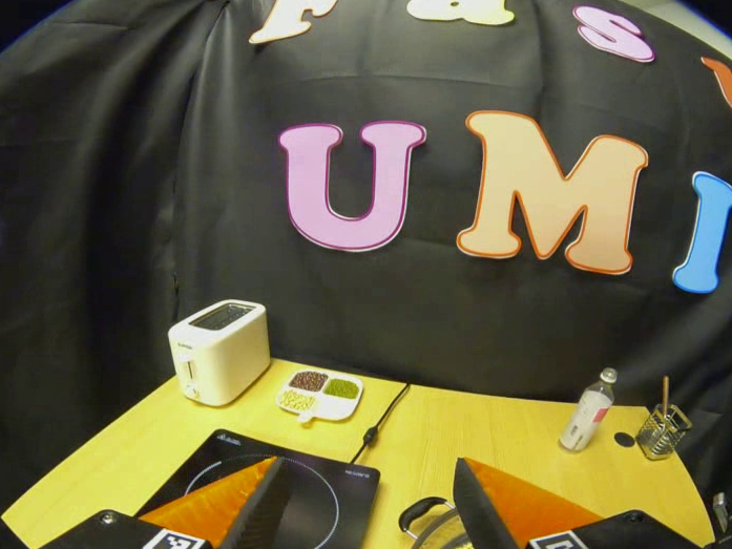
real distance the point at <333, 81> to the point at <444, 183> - 346 mm.
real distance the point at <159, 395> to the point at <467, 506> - 686 mm.
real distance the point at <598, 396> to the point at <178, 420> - 742 mm.
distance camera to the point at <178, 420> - 495 mm.
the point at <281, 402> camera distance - 585 mm.
